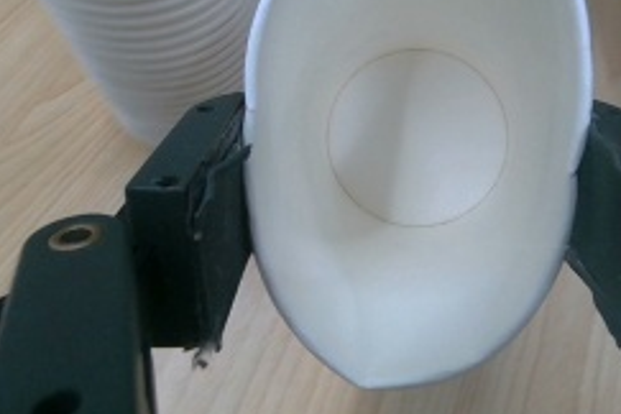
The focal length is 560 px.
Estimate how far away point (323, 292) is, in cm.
10.1
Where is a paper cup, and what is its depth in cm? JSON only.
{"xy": [417, 47], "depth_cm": 13.5}
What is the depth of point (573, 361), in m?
0.201
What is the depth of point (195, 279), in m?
0.077
